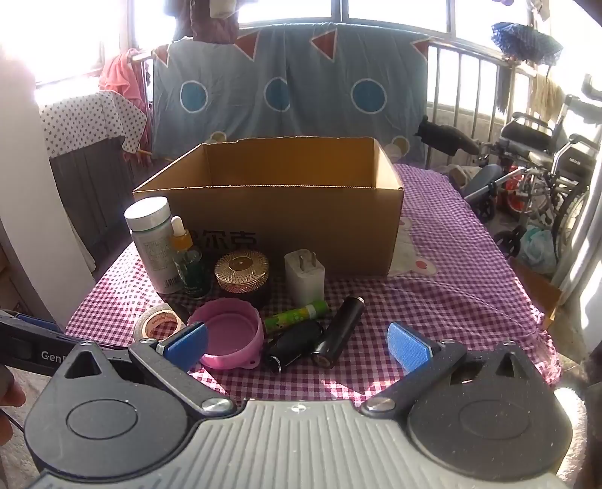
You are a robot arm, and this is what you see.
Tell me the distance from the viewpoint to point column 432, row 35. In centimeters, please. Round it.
116 cm
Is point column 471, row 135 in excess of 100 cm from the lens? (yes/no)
yes
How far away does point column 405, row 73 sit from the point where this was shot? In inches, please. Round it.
51 in
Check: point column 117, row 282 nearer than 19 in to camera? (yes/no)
yes
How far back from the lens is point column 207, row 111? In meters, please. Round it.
1.51 m
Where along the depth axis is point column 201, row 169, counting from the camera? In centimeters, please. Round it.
45 cm
